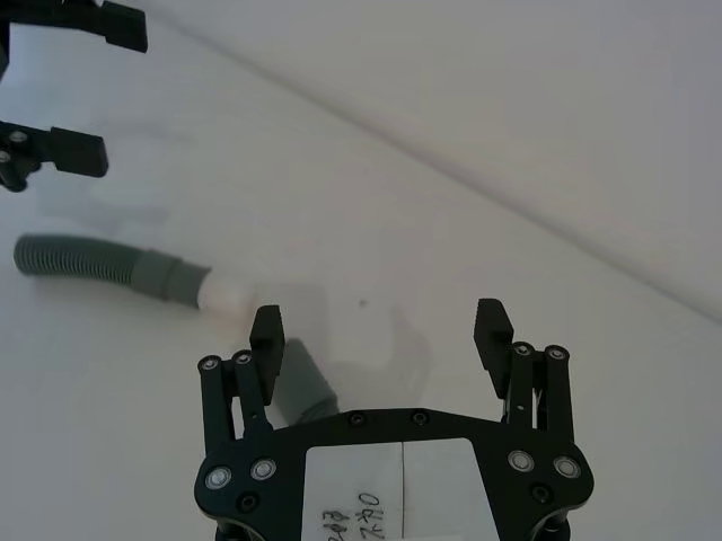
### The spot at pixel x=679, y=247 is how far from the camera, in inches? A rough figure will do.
Somewhere near 13 in.

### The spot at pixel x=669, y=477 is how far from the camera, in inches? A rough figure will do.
Somewhere near 11 in.

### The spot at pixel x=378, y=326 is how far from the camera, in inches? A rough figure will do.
Somewhere near 12 in.

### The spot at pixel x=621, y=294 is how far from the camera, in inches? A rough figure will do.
Somewhere near 14 in.

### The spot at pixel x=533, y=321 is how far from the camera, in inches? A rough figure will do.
Somewhere near 13 in.

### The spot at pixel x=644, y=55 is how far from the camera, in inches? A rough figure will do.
Somewhere near 11 in.

